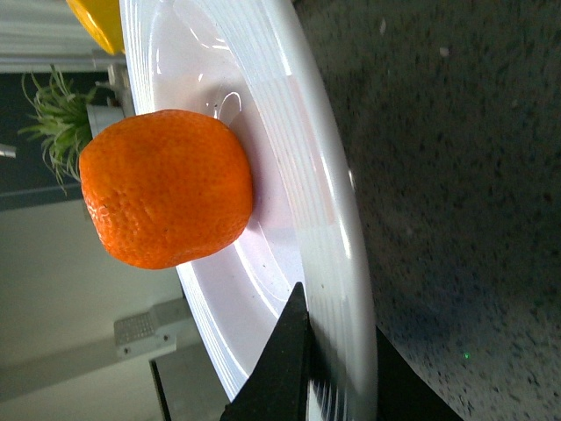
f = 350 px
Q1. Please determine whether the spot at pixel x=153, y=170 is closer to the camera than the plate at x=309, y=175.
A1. No

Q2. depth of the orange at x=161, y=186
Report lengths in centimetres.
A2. 12.5 centimetres

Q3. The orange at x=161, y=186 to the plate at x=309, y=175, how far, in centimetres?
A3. 7.8 centimetres

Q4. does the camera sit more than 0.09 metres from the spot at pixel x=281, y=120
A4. No

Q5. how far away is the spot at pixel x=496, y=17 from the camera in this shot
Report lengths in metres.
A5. 0.104 metres

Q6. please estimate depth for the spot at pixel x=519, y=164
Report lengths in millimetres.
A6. 107 millimetres

